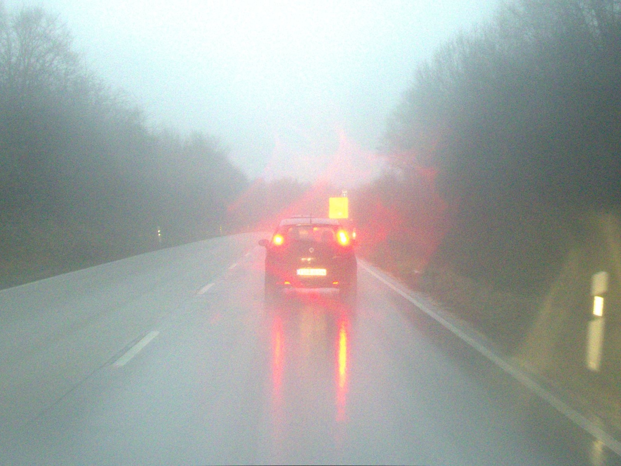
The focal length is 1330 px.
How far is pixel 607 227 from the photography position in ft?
42.4

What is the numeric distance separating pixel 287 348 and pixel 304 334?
39cm

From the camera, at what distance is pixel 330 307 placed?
22.9 meters

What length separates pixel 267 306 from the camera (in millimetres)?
22934

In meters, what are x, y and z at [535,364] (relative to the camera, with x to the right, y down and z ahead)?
(2.32, 1.35, 13.70)

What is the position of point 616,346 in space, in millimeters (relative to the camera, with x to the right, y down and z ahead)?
(2949, 1085, 12818)

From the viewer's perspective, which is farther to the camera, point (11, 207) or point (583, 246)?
point (11, 207)

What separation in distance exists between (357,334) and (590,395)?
11686 millimetres

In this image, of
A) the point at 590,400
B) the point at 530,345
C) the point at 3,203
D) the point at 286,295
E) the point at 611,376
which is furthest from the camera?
the point at 3,203

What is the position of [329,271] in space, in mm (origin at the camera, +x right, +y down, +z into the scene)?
(323, 653, 22894)

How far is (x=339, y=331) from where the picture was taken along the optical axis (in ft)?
75.4

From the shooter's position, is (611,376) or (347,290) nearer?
(611,376)

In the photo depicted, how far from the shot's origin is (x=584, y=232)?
42.3 ft

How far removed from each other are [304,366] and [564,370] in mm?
10618

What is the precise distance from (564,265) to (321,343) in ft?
33.5

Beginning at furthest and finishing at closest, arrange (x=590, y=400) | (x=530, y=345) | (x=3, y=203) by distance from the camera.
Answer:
(x=3, y=203)
(x=530, y=345)
(x=590, y=400)

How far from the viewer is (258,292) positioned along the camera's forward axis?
2286cm

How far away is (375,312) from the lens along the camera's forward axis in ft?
75.0

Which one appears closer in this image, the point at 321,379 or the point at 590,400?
the point at 590,400

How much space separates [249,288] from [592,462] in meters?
10.8

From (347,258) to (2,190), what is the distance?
2766 cm

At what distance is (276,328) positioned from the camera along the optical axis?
74.8ft

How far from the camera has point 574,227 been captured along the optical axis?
1290cm
